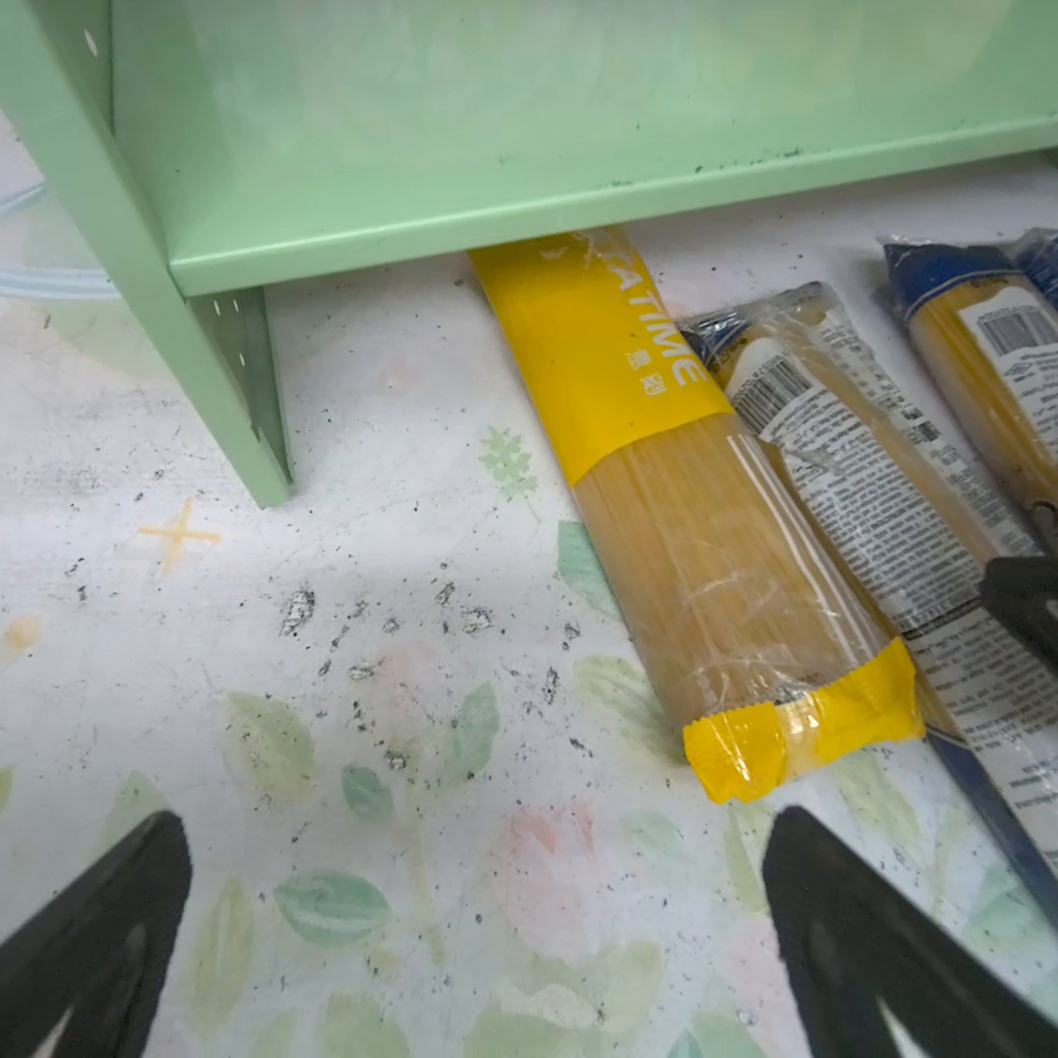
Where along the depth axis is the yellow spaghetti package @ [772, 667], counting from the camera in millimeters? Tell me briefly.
The camera sees the yellow spaghetti package @ [772, 667] at a depth of 200 millimeters.
